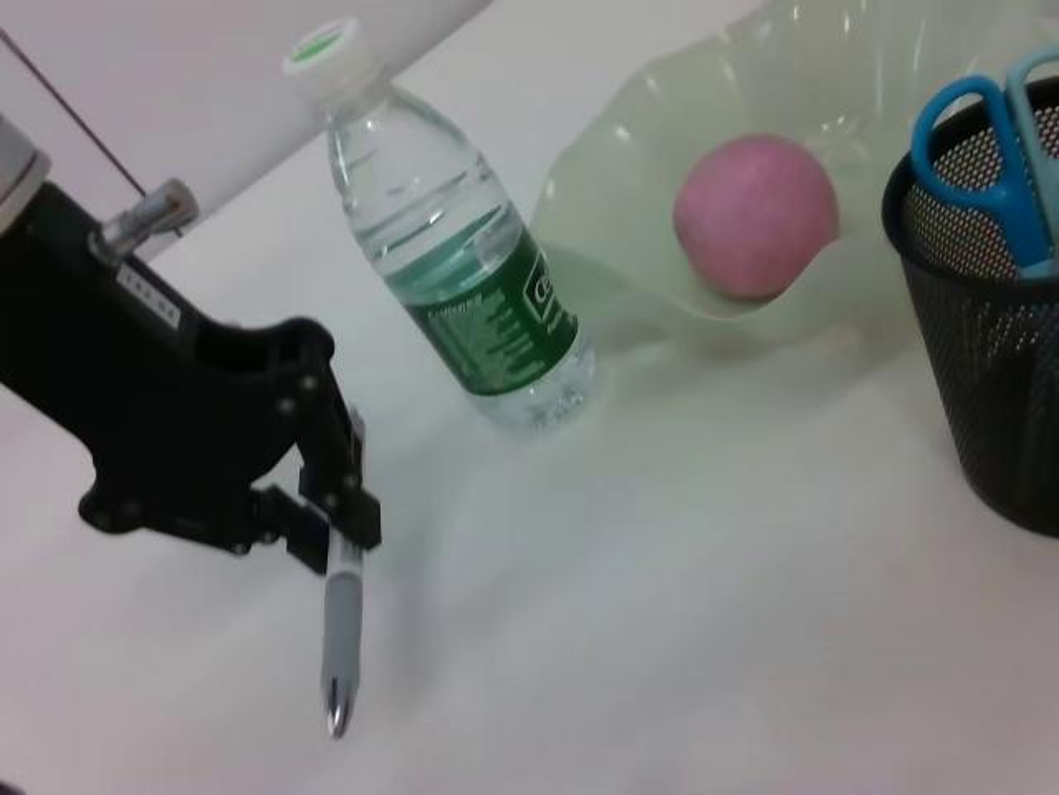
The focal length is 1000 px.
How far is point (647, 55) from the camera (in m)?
0.64
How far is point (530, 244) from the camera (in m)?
0.40
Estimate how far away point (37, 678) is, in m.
0.47
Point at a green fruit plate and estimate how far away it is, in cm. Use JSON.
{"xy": [661, 98], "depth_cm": 48.5}
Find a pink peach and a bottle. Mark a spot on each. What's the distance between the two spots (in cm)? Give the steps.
Pink peach: pixel (753, 214), depth ≈ 38.8 cm
Bottle: pixel (454, 274), depth ≈ 37.4 cm
Difference in the image plane ≈ 11.7 cm
Depth difference = 38.8 - 37.4 = 1.4 cm
Total distance = √(difference in the image plane² + depth difference²) = √(11.7² + 1.4²) = 11.8 cm
